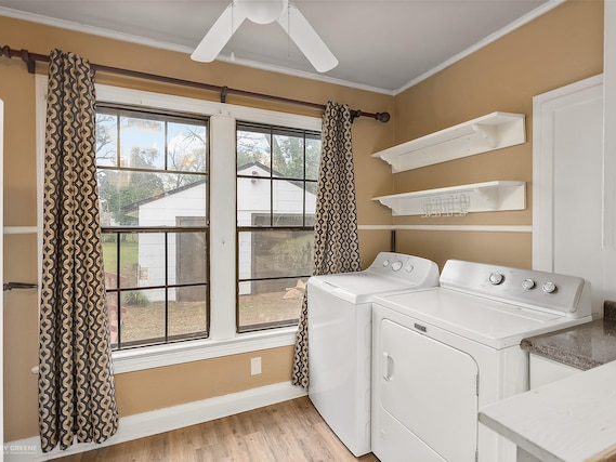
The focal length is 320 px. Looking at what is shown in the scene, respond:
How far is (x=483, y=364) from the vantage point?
1.22 m

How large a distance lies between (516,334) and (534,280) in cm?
49

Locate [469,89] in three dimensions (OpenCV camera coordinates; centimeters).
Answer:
(111, -98, 220)

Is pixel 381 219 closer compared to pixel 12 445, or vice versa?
pixel 12 445

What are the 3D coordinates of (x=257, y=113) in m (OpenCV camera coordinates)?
(-0.38, -0.88, 2.36)

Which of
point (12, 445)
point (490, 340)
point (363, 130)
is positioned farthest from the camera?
point (363, 130)

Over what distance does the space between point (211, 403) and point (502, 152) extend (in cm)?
257

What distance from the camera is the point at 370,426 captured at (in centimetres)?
185

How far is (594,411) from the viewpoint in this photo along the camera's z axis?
2.20ft

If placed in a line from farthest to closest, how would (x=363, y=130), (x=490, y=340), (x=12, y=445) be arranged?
(x=363, y=130) → (x=12, y=445) → (x=490, y=340)

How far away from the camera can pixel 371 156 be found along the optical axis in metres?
2.78

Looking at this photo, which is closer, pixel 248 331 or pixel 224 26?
pixel 224 26

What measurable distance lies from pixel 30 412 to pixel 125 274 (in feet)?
2.97

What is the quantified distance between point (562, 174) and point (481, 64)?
0.93 meters

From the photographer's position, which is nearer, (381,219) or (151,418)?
(151,418)

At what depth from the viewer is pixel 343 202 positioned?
8.28 feet

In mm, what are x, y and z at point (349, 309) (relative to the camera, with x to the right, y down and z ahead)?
(239, 461, 1849)

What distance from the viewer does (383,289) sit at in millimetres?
1942

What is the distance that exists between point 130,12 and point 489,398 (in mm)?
2596

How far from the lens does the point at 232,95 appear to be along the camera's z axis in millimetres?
2282

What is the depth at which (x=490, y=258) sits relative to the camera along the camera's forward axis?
6.79 ft

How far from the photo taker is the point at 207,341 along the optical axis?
2244 mm

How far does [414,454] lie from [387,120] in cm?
242
